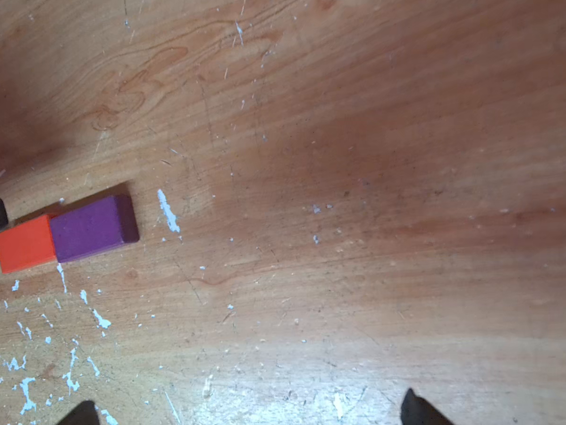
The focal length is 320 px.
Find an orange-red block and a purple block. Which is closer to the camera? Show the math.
Orange-red block: pixel (26, 250), depth ≈ 22.4 cm
Purple block: pixel (98, 227), depth ≈ 19.9 cm
Comparison: 19.9 < 22.4
Closer: purple block
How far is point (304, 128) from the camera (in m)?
0.164
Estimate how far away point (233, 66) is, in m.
0.177
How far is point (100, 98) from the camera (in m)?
0.213
